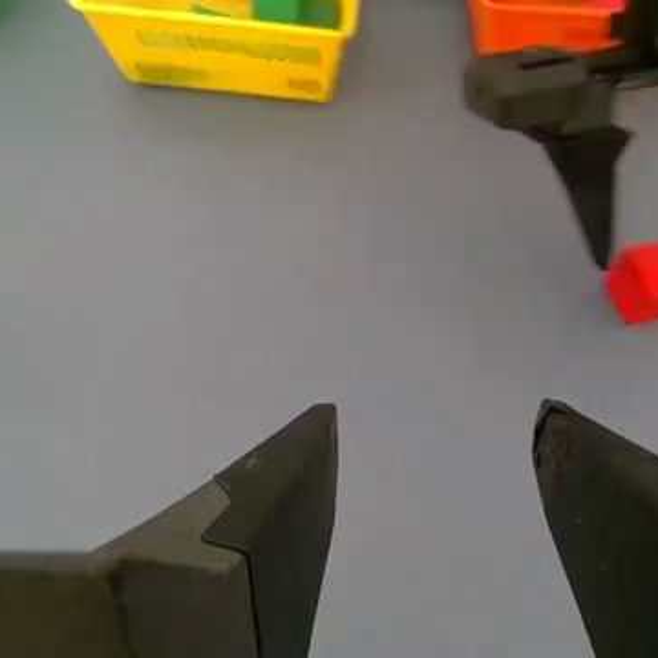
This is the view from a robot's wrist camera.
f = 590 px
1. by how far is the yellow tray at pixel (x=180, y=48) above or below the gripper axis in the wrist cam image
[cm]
up: 9.4 cm
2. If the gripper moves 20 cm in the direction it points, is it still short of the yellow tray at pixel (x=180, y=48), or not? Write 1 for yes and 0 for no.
1
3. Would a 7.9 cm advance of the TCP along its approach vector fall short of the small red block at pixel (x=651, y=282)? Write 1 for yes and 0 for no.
1
